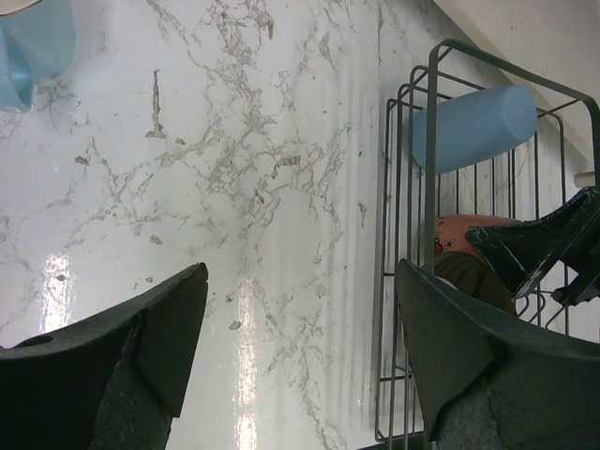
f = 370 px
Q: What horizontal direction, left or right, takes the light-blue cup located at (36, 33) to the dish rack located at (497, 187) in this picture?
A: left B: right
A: B
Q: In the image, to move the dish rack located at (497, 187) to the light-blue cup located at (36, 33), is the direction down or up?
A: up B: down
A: A
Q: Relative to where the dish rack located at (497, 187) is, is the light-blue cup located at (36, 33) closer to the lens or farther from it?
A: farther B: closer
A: B
